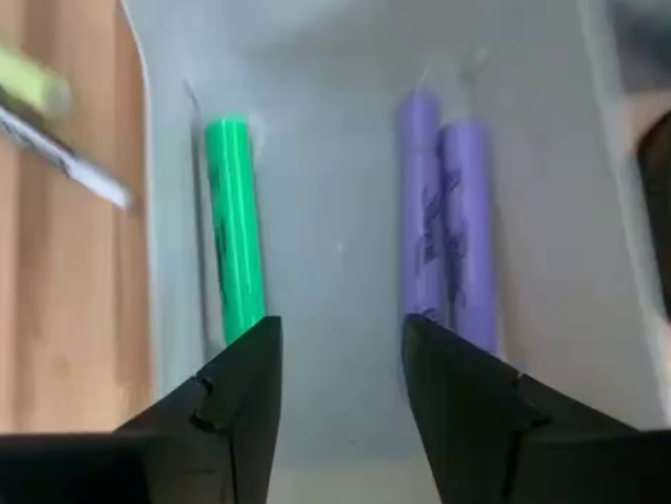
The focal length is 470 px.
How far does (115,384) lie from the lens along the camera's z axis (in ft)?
0.611

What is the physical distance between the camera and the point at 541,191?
16.5cm

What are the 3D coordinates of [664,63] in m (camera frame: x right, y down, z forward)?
(0.153, -0.088, 0.227)

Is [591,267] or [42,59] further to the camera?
[42,59]

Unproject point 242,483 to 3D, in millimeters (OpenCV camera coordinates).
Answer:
(-13, 33, 65)

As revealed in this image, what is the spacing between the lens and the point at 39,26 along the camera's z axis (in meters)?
0.208

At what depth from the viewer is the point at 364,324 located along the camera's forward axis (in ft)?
0.632

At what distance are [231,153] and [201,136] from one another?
2.3 centimetres

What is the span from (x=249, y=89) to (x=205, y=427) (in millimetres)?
175

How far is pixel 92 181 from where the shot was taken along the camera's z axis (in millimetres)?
191

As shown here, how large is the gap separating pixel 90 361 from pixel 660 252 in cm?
23.9

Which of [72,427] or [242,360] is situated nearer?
[242,360]

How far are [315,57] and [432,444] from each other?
0.170m

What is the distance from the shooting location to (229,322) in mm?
181

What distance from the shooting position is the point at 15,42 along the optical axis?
0.676 feet

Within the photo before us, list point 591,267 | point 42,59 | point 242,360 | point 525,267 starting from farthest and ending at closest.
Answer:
point 42,59
point 525,267
point 591,267
point 242,360

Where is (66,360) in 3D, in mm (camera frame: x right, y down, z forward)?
(-113, 46, 186)

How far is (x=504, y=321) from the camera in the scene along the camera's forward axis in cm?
19.0

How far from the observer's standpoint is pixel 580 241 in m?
0.147

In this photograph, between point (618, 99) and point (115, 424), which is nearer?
point (115, 424)

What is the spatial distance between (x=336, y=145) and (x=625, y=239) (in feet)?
0.382

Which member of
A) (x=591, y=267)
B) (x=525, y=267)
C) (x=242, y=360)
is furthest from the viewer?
(x=525, y=267)

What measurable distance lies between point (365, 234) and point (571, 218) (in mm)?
78
